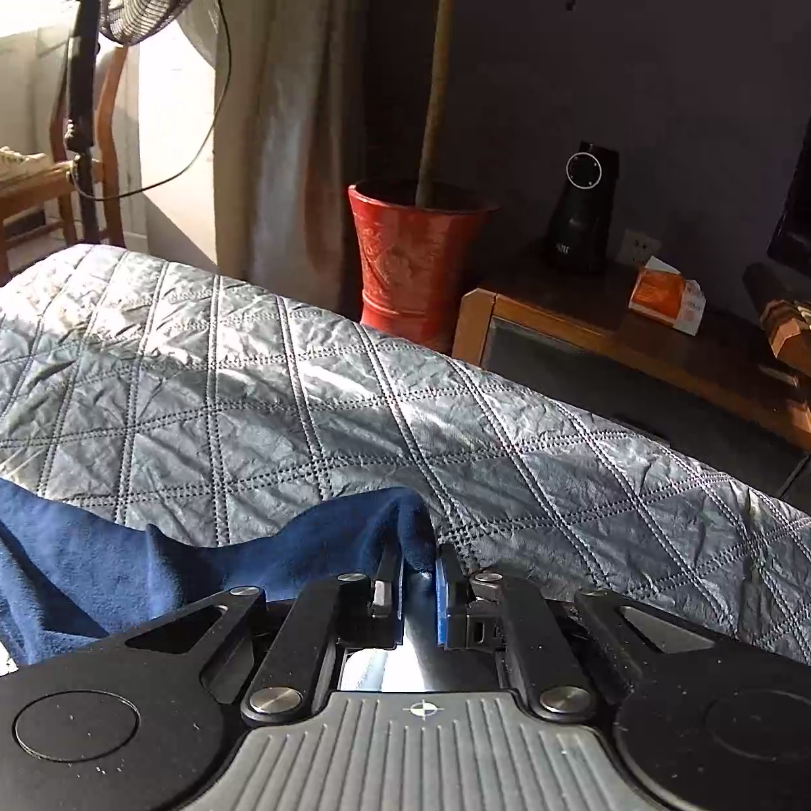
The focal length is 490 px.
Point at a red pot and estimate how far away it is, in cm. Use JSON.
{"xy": [418, 257], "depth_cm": 74.9}
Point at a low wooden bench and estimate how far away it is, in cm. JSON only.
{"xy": [655, 336], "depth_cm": 70.1}
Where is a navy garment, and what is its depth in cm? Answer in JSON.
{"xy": [96, 566], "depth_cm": 16.9}
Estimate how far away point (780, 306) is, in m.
0.601
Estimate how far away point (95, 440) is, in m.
0.223
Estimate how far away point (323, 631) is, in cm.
7.4
